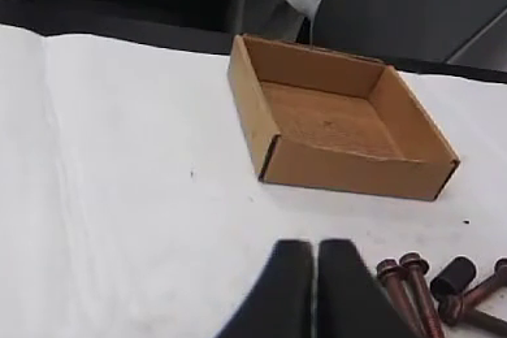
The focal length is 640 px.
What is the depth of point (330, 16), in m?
1.317
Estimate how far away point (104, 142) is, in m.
0.410
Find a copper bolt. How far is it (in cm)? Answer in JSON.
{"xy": [389, 271], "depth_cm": 38.0}
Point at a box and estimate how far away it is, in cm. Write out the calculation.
Location: (332, 121)
Endpoints: (236, 105), (449, 143)
Apparent size = √((449 - 236)² + (143 - 105)²) = 216 px
True size ≈ 16.8 cm
Depth = focal length · true size / apparent size = 640 · 16.8 / 216 = 49.8 cm
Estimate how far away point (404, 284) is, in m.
0.384
